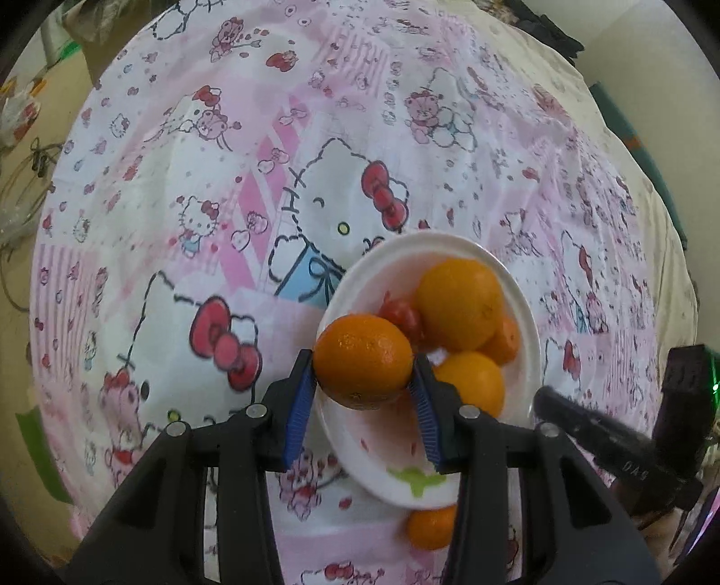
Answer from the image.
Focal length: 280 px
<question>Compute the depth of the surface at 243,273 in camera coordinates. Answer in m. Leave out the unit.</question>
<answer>0.143</answer>
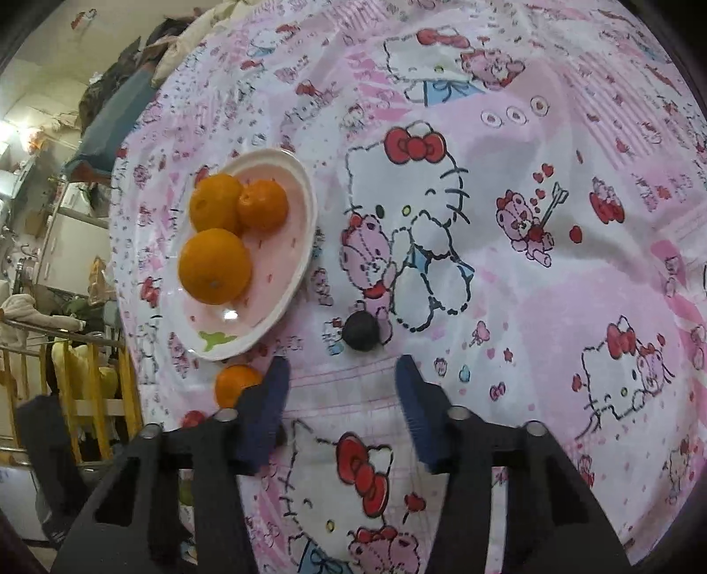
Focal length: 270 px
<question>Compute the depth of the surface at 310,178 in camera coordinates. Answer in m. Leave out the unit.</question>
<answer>0.187</answer>
